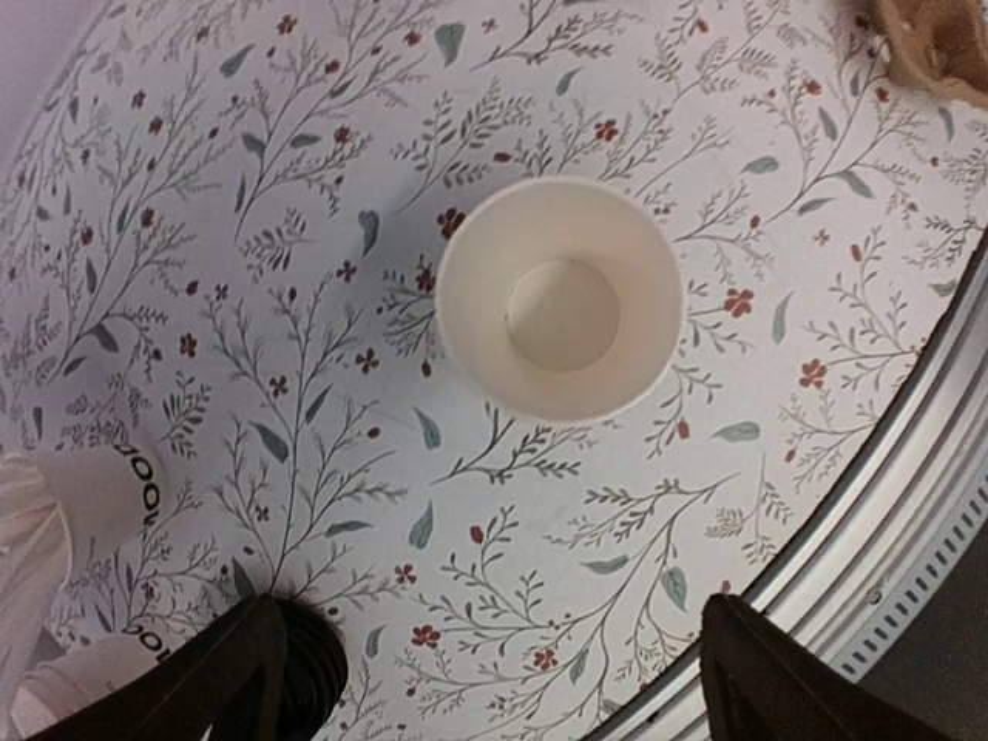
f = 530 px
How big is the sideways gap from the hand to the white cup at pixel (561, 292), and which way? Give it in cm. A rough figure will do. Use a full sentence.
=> The lateral move that lines the hand up with the white cup at pixel (561, 292) is 4 cm right.
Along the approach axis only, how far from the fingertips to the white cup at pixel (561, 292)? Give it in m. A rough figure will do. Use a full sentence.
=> Depth-wise, along the approach, the white cup at pixel (561, 292) lies in front of the fingers by 0.21 m.
